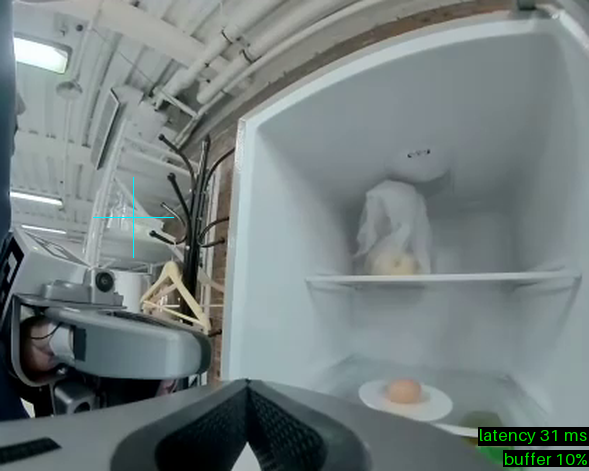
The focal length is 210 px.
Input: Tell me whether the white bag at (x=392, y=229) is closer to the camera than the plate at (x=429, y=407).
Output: No.
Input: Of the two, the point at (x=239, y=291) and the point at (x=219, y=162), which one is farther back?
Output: The point at (x=219, y=162).
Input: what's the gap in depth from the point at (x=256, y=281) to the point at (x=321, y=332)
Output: 131 mm.
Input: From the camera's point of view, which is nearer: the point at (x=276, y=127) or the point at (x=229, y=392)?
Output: The point at (x=229, y=392).
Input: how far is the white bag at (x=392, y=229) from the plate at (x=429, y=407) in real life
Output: 316 mm.
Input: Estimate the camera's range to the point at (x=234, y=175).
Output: 326 mm.
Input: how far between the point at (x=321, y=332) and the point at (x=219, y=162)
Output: 616 mm.
